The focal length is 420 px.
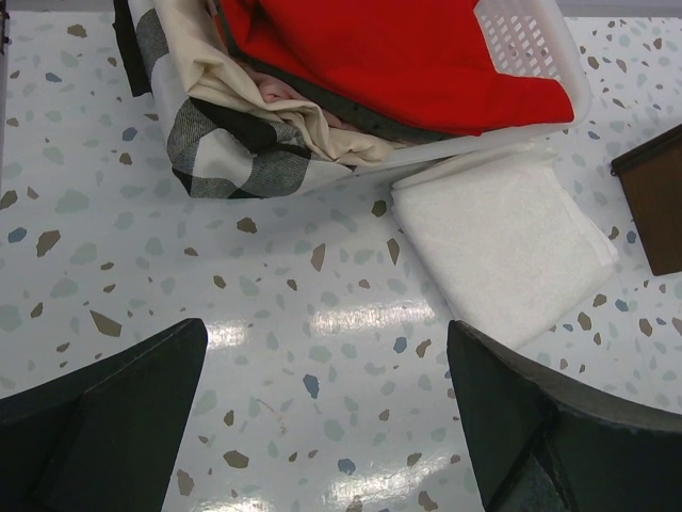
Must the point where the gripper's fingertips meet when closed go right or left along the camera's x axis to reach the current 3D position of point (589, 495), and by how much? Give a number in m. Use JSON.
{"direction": "right", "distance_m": 0.046}

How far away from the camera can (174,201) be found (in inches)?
15.26

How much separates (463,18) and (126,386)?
1.359ft

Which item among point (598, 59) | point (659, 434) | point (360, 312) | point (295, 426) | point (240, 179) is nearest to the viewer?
point (659, 434)

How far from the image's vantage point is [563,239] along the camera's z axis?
403 millimetres

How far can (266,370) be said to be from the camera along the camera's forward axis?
0.363m

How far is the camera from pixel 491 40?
0.437m

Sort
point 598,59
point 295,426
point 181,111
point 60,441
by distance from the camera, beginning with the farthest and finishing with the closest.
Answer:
point 598,59 > point 295,426 > point 181,111 > point 60,441

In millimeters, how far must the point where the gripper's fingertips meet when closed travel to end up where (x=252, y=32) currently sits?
163

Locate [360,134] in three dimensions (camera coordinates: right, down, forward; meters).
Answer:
(0.009, -0.084, 0.282)

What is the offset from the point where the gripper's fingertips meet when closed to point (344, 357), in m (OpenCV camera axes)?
(0.005, 0.064, 0.228)

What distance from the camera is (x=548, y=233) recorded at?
1.322 ft

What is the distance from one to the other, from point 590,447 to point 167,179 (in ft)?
1.321

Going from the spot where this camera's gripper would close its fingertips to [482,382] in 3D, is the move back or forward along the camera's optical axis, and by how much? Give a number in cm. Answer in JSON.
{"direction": "back", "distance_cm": 3.8}

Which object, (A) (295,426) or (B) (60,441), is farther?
(A) (295,426)

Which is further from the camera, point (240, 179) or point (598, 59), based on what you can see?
point (598, 59)

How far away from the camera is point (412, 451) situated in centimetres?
36.5

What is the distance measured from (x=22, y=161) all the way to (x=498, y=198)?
0.444 m

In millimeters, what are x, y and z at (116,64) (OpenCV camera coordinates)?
(-232, -196, 413)

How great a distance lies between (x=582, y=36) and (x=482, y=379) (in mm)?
582

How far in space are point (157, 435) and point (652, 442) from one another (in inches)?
4.24

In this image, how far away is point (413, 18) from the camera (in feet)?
1.130

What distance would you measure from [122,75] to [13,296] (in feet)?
0.759

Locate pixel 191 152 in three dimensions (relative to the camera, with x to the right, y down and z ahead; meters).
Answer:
(-0.090, -0.061, 0.236)

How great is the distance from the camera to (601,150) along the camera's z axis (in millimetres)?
482

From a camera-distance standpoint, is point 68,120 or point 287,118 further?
point 68,120

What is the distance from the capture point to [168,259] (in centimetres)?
37.3
